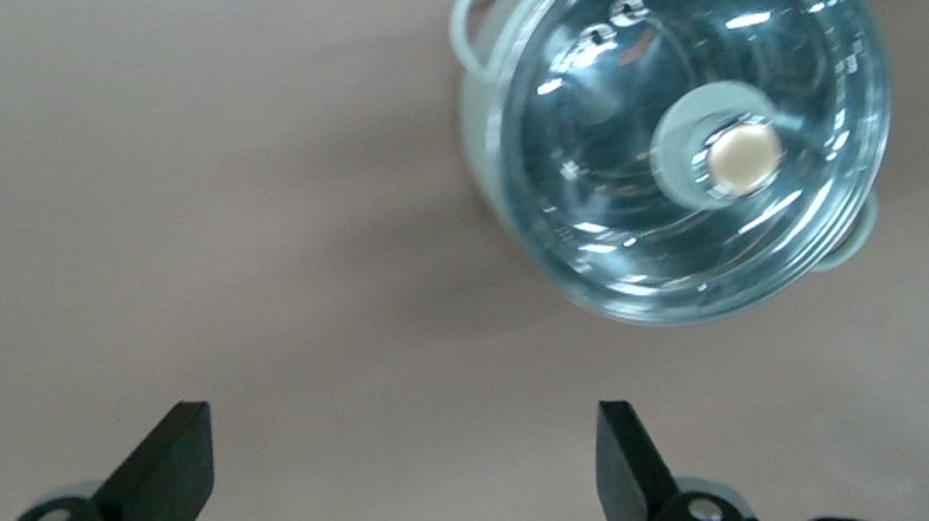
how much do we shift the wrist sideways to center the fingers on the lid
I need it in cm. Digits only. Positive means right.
+13.8
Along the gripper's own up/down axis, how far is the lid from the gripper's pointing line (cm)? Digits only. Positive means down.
-7.0
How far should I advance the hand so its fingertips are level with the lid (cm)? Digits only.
17.9
